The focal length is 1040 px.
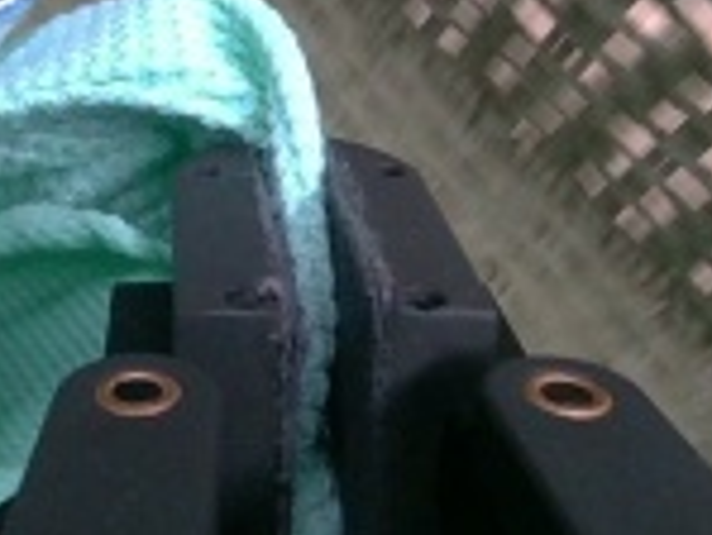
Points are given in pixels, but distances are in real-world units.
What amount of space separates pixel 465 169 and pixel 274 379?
0.15 m

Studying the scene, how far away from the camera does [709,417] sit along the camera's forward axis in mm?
227

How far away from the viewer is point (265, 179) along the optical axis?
108 mm

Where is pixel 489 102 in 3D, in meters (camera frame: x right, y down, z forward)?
(0.028, -0.036, 0.226)

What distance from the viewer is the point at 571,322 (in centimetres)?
22.5

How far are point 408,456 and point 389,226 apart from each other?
0.069 ft

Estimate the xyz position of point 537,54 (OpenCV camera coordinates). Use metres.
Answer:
(0.034, -0.041, 0.205)

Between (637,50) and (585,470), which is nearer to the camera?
(585,470)

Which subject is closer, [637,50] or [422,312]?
[422,312]

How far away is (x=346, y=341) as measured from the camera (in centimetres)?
9.0

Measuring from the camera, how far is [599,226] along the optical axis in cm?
22.9

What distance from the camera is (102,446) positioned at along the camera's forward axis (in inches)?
2.61

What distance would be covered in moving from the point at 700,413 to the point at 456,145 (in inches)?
2.87

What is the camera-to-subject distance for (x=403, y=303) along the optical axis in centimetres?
8.3

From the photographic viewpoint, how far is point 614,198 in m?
0.22

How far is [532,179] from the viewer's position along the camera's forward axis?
231 millimetres

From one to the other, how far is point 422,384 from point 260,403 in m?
0.01

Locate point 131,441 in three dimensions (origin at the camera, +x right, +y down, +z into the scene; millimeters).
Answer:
(-15, 11, 67)

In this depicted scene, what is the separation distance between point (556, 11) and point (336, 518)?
12.6cm

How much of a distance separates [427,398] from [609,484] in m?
0.02
